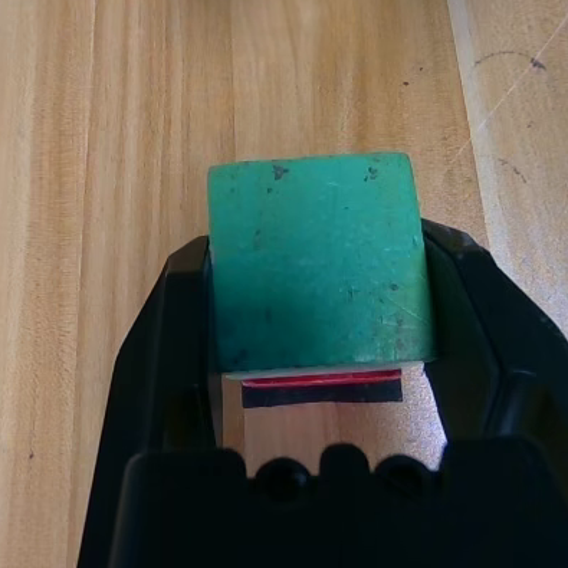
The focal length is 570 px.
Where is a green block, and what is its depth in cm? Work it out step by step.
Position in the image: (318, 255)
Opposite edges: (312, 159), (326, 371)
Size in the image = sqrt((326 - 312)^2 + (371 - 159)^2) = 212 px
Actual size: about 3.9 cm
Depth = focal length * actual size / size in the image = 570 * 3.9 / 212 = 10.5 cm
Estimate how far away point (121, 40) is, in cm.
22.8
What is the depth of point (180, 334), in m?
0.090
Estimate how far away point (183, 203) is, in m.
0.203
